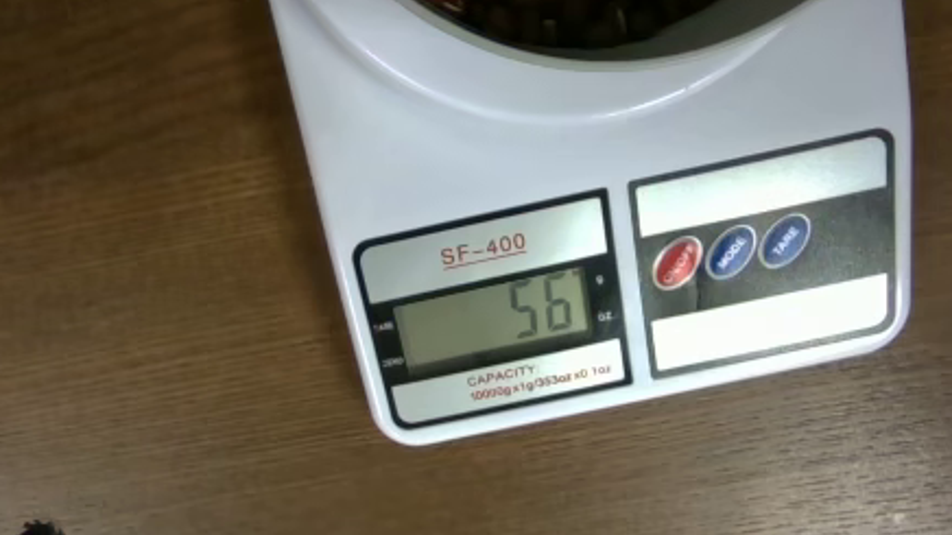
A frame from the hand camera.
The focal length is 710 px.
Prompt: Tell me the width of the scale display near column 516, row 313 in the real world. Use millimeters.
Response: 18 mm

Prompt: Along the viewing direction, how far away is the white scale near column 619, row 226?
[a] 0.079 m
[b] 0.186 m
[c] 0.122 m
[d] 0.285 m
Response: b

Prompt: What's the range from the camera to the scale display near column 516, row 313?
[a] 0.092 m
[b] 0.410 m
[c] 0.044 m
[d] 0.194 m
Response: d

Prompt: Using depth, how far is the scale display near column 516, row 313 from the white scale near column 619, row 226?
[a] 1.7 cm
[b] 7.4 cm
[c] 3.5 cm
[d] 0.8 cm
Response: c

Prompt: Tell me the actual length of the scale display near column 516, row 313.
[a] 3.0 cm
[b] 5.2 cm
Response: b

